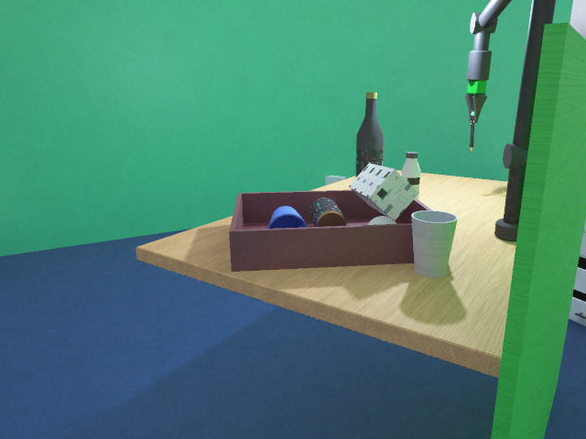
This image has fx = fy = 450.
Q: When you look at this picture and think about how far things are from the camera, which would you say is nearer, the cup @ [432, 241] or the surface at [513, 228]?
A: the cup @ [432, 241]
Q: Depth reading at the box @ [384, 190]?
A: 84.9 centimeters
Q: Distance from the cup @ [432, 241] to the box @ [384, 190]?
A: 15.5 centimeters
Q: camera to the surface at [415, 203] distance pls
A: 97.9 centimeters
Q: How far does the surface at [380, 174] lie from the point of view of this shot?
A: 89.8 centimeters
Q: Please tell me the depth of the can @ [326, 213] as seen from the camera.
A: 93.4 centimeters
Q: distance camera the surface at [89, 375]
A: 175.3 centimeters
